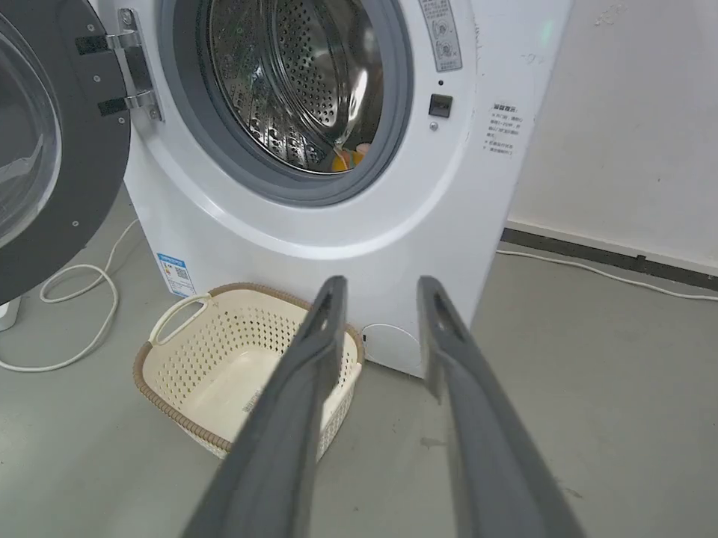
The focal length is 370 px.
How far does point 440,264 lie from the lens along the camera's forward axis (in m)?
0.48

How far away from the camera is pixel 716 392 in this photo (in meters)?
0.66

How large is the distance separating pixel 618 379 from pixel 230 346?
2.457 ft

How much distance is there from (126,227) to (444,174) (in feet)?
3.24

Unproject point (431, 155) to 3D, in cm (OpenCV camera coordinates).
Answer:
(8.3, -13.1, 41.8)

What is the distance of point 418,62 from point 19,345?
89.7 centimetres

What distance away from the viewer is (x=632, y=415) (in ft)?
2.06

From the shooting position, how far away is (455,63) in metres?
0.35

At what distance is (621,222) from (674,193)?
0.397 ft

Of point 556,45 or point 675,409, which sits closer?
point 556,45

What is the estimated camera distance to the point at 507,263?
0.95 meters

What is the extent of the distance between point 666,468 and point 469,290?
1.528 feet

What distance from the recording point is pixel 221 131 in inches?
21.74

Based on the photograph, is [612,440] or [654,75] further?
[654,75]

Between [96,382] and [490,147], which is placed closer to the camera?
[490,147]

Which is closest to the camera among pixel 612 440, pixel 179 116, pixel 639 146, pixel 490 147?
pixel 490 147

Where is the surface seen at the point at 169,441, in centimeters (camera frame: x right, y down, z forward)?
(-30.2, 27.5, 58.7)

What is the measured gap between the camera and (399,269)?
513 millimetres

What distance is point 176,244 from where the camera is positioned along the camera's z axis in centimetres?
68.3

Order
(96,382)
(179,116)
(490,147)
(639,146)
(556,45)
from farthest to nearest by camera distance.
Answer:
(639,146)
(96,382)
(179,116)
(490,147)
(556,45)

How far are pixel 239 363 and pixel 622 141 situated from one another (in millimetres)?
930

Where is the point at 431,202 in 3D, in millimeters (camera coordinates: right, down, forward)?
(88, -81, 439)

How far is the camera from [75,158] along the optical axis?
1.528 feet
